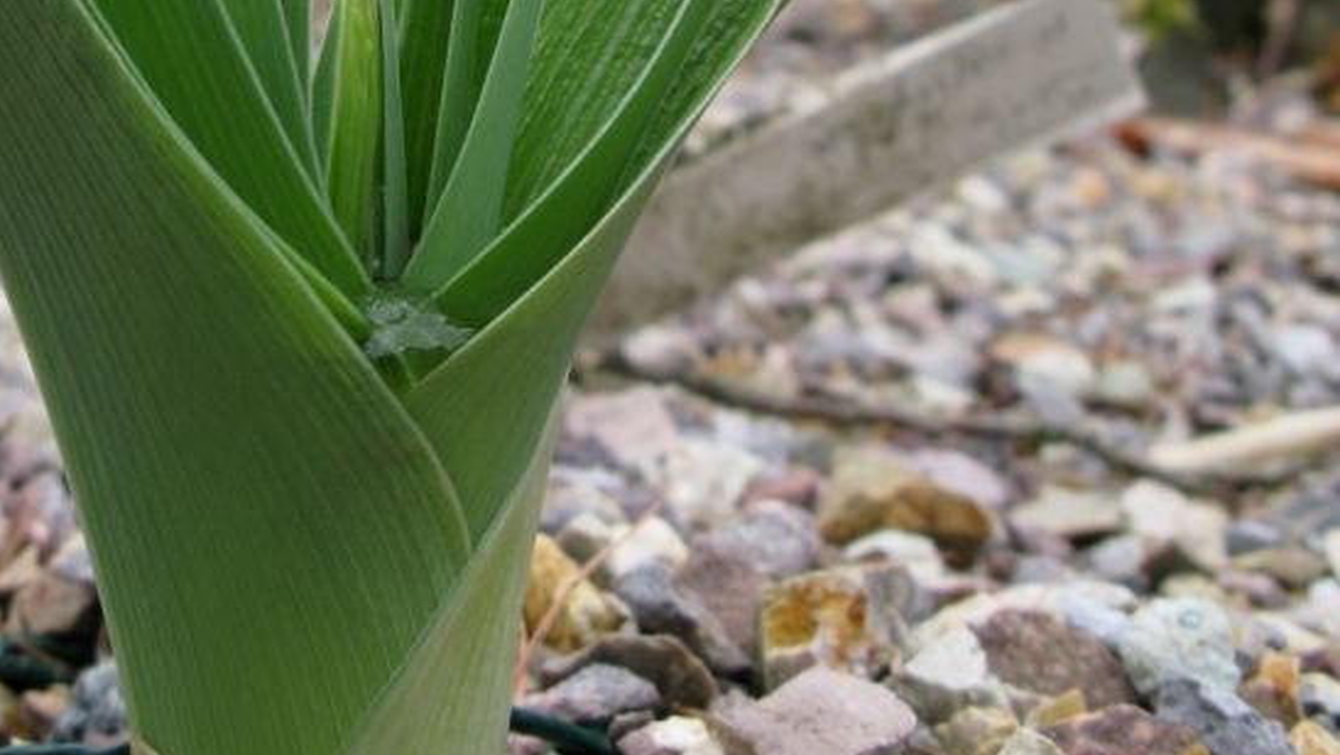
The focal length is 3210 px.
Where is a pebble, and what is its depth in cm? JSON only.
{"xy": [814, 736], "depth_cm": 34.8}
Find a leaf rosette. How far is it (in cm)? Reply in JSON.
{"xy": [197, 94], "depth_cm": 28.8}
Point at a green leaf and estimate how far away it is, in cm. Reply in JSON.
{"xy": [91, 246], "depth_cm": 28.2}
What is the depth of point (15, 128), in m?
0.281
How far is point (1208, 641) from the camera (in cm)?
38.0
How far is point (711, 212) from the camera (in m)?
0.528
